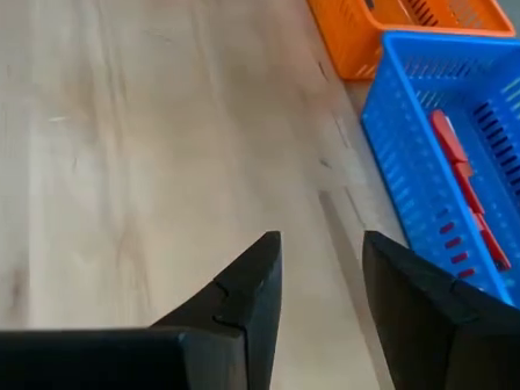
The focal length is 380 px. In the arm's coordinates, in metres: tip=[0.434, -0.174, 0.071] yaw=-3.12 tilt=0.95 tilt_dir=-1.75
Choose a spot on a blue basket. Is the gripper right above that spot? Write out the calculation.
Blue basket: pixel (517, 146)
Where the gripper would land: (269, 307)
Gap right in the picture ≈ 0.153 m
Gap up in the picture ≈ 0.105 m
Picture right, in the arm's axes = (cos(yaw), sin(yaw)) = (cos(-3.12), sin(-3.12)) = (-1.000, -0.022)
Picture up, in the arm's axes = (-sin(yaw), cos(yaw)) = (0.022, -1.000)
Move = gap right * picture right + gap up * picture up = 0.153 * (-1.000, -0.022) + 0.105 * (0.022, -1.000) = (-0.151, -0.108) m
Goal = tip + move = (0.434, -0.174) + (-0.151, -0.108) = (0.283, -0.282) m
Distance to move = sqrt((-0.151)^2 + (-0.108)^2) = 0.186 m
Lined up (within 0.02 m)? 0.186 >= 0.02, so no
